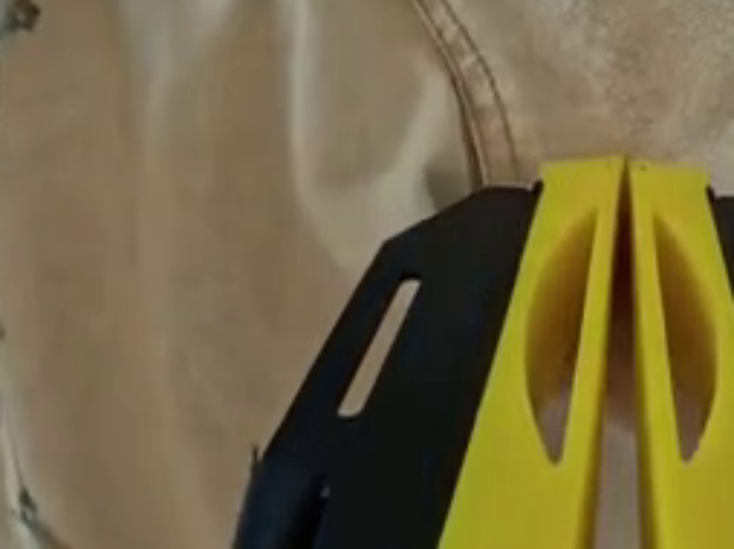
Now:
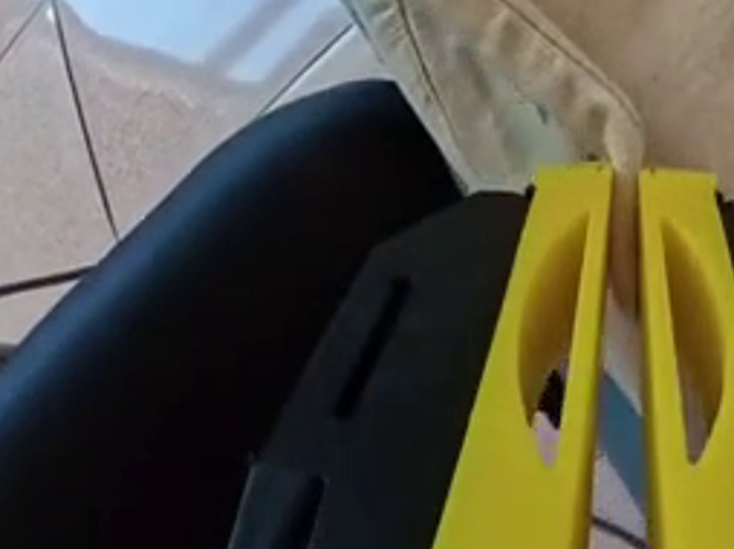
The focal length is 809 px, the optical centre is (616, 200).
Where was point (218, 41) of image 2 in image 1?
hidden
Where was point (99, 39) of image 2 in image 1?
out of view
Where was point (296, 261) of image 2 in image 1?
out of view
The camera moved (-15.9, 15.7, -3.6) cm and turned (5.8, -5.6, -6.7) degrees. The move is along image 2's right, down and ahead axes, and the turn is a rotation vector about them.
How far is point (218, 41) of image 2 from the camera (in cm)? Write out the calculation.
In image 1: hidden, so can't triangulate
Estimated depth ≈ 119.4 cm
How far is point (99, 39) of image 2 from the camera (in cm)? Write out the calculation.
In image 1: out of view, so can't triangulate
Estimated depth ≈ 130.5 cm
